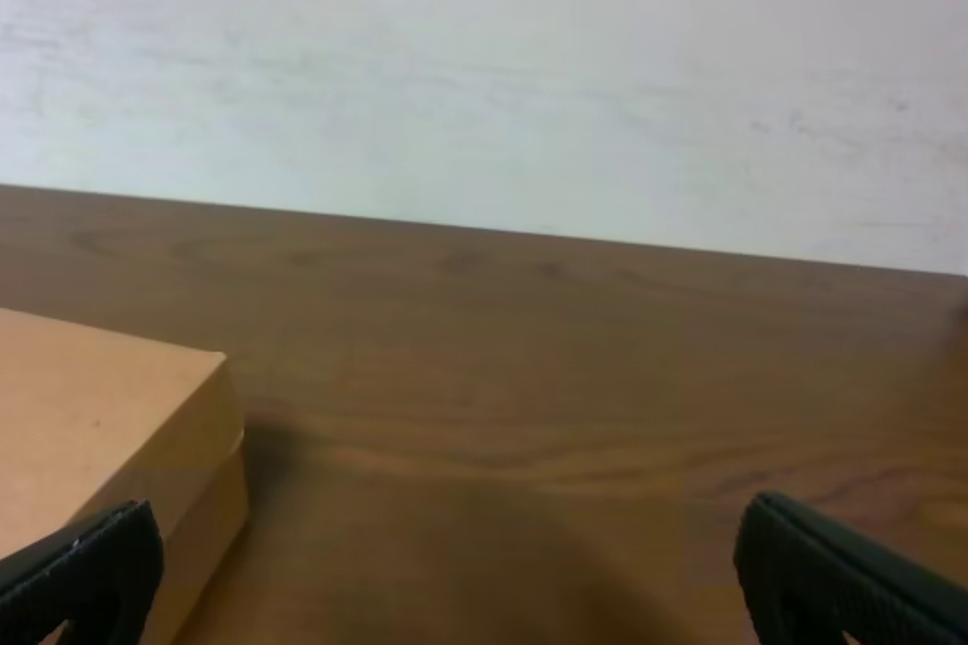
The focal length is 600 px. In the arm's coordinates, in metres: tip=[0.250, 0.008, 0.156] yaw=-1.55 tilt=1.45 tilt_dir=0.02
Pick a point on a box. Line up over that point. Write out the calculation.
Box: at (39, 418)
Where the gripper would land: below the image
Error right in the image ≈ -0.133 m
Error up in the image ≈ 0.089 m
Image right, in the arm's axes = (cos(yaw), sin(yaw)) = (cos(-1.55), sin(-1.55)) = (0.021, -1.000)
Image up, in the arm's axes = (-sin(yaw), cos(yaw)) = (1.000, 0.021)
Move = error right · image right + error up · image up = -0.133 · (0.021, -1.000) + 0.089 · (1.000, 0.021) = (0.086, 0.135) m
New position = tip + move = (0.250, 0.008) + (0.086, 0.135) = (0.336, 0.143) m
Distance to move = √(0.086² + 0.135²) = 0.160 m
Lined up before the move (within 0.02 m)? 0.160 ≥ 0.02, so no
